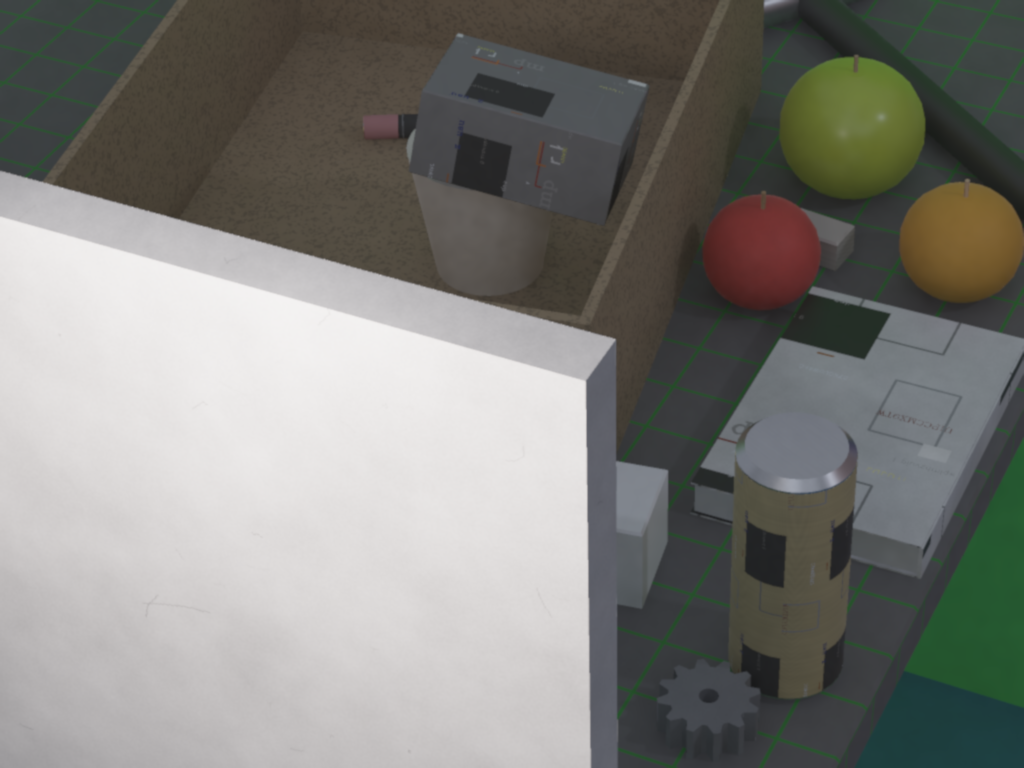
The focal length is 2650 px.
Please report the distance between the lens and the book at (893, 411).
From the lens, the book at (893, 411) is about 1.34 m away.
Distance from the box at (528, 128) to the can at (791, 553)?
A straight line from the can at (791, 553) to the box at (528, 128) would be 0.30 m long.
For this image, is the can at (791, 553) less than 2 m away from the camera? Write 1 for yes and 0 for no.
1
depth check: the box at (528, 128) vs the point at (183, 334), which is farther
Of the two, the box at (528, 128) and the point at (183, 334), the farther is the box at (528, 128).
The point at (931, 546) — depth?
The range from the camera to the point at (931, 546) is 1.28 m.
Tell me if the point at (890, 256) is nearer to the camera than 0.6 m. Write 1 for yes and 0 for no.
0
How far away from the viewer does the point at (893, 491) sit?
Relative to the camera, the point at (893, 491) sits at a depth of 1.29 m.
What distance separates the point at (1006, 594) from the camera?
The camera sees the point at (1006, 594) at a depth of 2.12 m.
